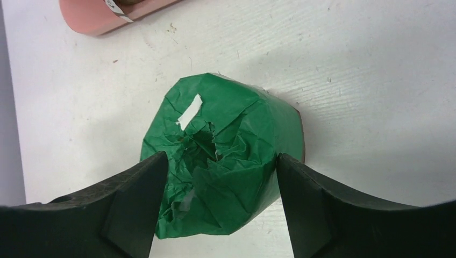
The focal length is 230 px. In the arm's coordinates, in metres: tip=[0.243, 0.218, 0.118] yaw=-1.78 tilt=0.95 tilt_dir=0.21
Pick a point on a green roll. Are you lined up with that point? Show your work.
Green roll: at (223, 126)
Going straight down, the gripper lands at: (221, 157)
Error right in the picture ≈ 0.005 m
Error up in the picture ≈ 0.019 m
Picture right, in the arm's axes = (cos(yaw), sin(yaw)) = (cos(-1.78), sin(-1.78)) = (-0.208, -0.978)
Picture up, in the arm's axes = (-sin(yaw), cos(yaw)) = (0.978, -0.208)
Move = error right · picture right + error up · picture up = 0.005 · (-0.208, -0.978) + 0.019 · (0.978, -0.208) = (0.018, -0.009) m
New position = tip + move = (0.243, 0.218) + (0.018, -0.009) = (0.261, 0.209) m
Distance to move = √(0.018² + (-0.009)²) = 0.02012 m
Lined up (within 0.02 m)? 0.02012 ≥ 0.02, so no
